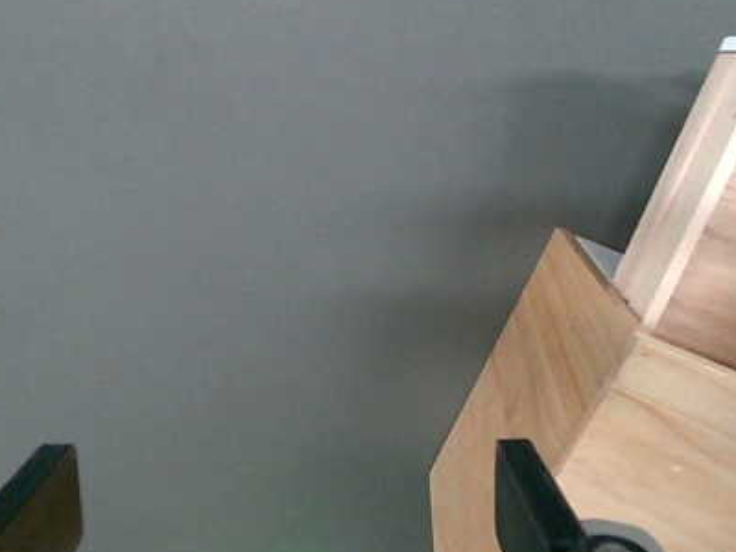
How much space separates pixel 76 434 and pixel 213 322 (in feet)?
0.61

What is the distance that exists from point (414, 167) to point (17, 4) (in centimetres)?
34.3

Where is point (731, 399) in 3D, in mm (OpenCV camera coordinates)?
(194, 65, 395)

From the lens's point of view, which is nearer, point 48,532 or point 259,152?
point 48,532

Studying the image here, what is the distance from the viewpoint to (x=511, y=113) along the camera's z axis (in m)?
0.56

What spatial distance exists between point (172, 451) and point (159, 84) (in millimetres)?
344

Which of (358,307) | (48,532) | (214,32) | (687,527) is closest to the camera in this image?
(48,532)

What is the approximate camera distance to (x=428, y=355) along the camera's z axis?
634mm

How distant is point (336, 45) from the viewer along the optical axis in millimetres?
542

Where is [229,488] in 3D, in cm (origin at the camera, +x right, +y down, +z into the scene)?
(-13.3, 20.2, 69.7)

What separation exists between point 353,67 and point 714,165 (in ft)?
0.89

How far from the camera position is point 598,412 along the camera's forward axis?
0.40 metres

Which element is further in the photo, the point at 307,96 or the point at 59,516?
the point at 307,96

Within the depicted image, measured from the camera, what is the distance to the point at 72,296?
0.63 metres

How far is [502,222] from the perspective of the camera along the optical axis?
0.59 metres

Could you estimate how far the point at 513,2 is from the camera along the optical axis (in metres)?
0.53

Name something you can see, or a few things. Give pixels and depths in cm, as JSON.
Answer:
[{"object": "cabinet", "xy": [720, 468], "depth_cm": 41.1}]

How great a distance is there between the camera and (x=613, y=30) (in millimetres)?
530
